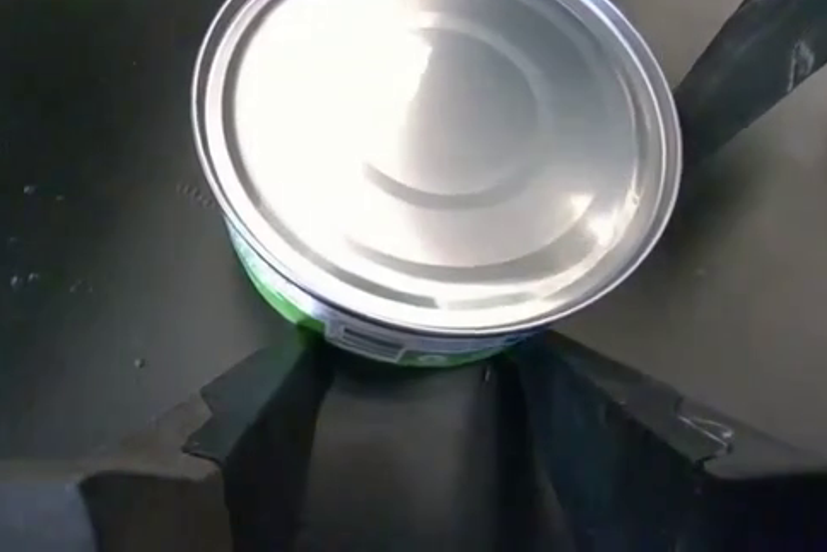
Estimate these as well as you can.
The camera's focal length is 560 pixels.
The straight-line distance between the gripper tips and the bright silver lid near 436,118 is 46 mm.
